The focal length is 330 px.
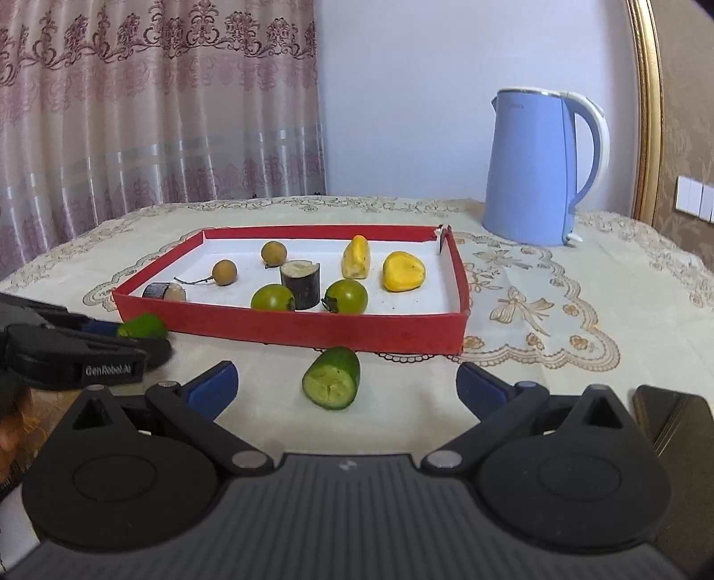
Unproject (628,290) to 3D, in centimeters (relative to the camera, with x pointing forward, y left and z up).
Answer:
(28.5, -32.7, -0.8)

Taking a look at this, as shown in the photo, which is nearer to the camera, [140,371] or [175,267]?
[140,371]

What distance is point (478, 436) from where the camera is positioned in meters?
0.063

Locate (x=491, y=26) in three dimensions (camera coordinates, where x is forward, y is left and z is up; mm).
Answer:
(769, -468, 839)

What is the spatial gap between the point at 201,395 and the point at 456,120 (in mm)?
1181

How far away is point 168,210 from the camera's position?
2.295ft

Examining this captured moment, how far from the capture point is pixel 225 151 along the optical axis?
105.9 centimetres

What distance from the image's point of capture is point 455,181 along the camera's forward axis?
1.115 metres

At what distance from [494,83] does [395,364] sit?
106.5 cm

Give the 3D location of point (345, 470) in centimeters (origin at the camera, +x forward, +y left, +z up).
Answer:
(5.4, 0.0, -3.4)

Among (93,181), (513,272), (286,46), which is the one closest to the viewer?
(513,272)

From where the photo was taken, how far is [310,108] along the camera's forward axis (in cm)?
129.5

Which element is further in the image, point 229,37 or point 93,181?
point 229,37

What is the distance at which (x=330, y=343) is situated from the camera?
232 millimetres

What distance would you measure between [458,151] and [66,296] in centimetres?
116.7

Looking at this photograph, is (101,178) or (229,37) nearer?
(101,178)

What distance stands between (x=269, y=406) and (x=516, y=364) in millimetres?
166

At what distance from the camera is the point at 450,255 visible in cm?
32.1

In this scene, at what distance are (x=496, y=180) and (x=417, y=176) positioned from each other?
785mm

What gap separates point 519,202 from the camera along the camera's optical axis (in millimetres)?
418

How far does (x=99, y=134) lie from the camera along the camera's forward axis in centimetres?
72.8

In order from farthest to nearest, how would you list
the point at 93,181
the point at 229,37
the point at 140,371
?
the point at 229,37 > the point at 93,181 > the point at 140,371

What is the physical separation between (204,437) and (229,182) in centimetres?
118.7
